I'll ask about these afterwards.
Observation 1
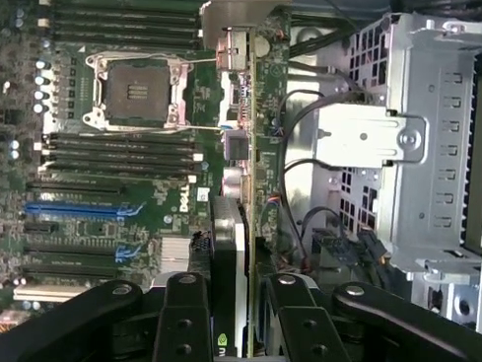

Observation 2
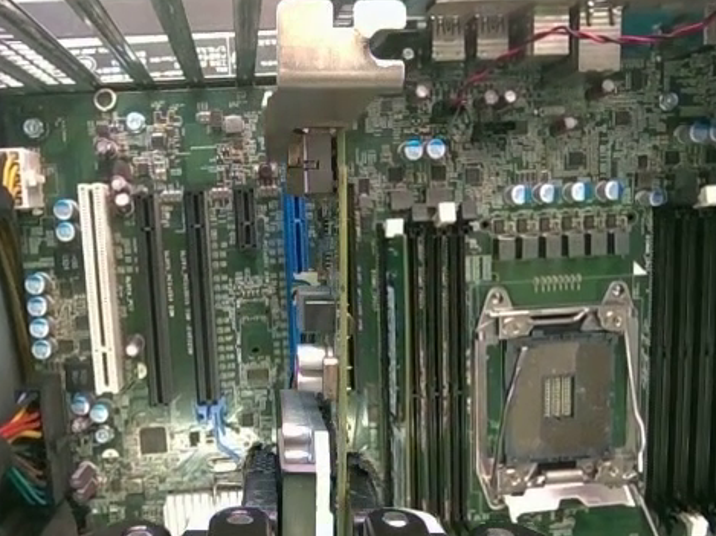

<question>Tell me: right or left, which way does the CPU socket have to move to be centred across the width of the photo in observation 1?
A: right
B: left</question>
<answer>A: right</answer>
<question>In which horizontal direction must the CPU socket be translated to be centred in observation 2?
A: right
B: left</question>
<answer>B: left</answer>
